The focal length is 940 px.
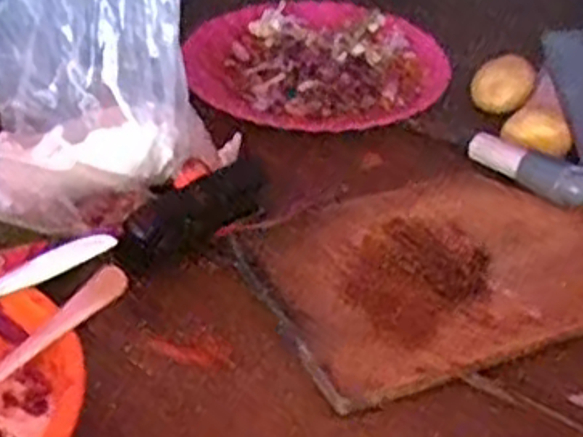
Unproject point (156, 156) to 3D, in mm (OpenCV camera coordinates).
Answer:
(-89, -41, 615)

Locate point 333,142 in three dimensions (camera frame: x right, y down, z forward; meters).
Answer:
(0.032, -0.058, 0.708)

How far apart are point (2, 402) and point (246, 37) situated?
431mm

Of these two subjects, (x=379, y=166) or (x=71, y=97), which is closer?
(x=71, y=97)

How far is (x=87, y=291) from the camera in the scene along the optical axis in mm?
488

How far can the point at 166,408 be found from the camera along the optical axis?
20.12 inches

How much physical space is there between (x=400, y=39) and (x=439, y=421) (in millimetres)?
411

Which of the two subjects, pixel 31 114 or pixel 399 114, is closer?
pixel 31 114

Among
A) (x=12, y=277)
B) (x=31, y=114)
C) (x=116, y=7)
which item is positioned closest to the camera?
(x=12, y=277)

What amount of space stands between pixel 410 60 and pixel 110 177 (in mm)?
315

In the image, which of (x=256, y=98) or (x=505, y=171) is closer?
(x=505, y=171)

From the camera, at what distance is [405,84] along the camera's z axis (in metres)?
0.774

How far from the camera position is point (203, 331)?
0.553m

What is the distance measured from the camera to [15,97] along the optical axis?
2.090 feet

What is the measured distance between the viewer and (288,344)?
21.36 inches

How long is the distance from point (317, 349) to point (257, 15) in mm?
398

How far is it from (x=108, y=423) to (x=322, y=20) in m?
0.461

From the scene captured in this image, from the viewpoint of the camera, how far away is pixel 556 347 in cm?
55.1

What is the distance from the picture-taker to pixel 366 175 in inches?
26.35

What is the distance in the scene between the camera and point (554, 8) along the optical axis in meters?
1.133

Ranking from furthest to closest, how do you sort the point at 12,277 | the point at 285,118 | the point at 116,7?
the point at 285,118 → the point at 116,7 → the point at 12,277

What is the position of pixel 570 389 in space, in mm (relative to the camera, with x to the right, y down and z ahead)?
(158, 97, 536)

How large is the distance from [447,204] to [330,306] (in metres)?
0.134
